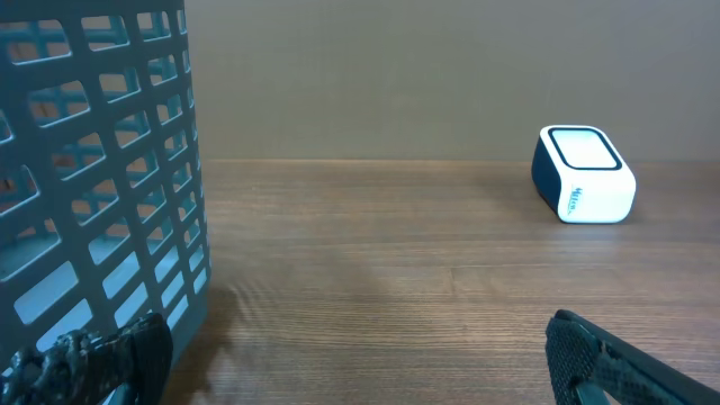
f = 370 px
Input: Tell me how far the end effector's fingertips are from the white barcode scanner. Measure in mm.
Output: 425
